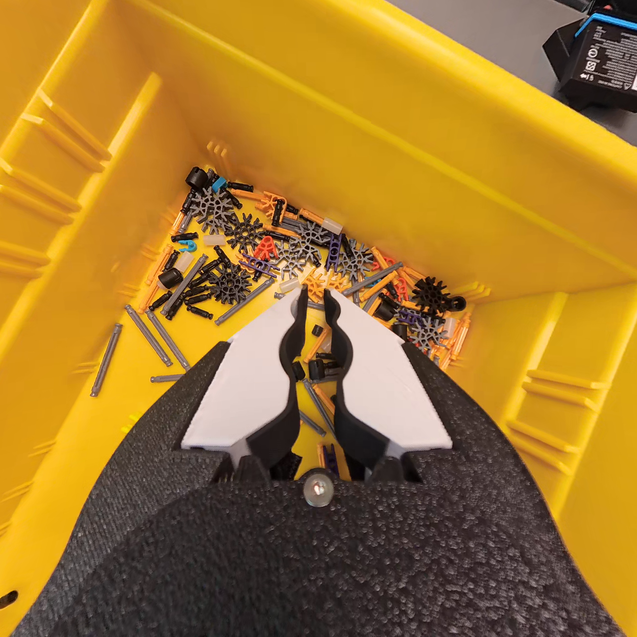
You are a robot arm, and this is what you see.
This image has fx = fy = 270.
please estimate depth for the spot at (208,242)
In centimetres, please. 15.2 cm
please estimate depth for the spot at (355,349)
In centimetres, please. 9.4 cm
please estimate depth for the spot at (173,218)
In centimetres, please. 15.3 cm
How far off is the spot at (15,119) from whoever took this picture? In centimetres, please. 7.7 cm
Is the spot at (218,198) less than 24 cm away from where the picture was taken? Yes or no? yes
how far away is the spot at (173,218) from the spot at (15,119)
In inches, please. 3.0 in
